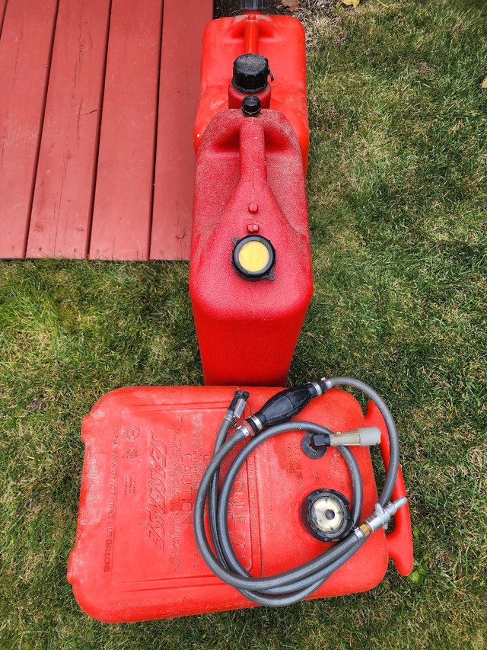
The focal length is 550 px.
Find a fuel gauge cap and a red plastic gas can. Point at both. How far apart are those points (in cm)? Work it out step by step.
Fuel gauge cap: pixel (326, 515), depth ≈ 78.7 cm
Red plastic gas can: pixel (165, 487), depth ≈ 83.9 cm
Offset across the image ≈ 24.1 cm
Depth offset = 83.9 - 78.7 = 5.2 cm
Distance = √(offset across the image² + depth offset²) = √(24.1² + 5.2²) = 24.7 cm
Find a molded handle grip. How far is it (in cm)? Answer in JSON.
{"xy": [402, 516], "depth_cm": 89.1}
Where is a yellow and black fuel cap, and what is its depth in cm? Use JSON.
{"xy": [253, 257], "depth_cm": 75.9}
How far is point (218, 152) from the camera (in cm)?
87.0
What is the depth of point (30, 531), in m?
1.189
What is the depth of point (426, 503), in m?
1.216
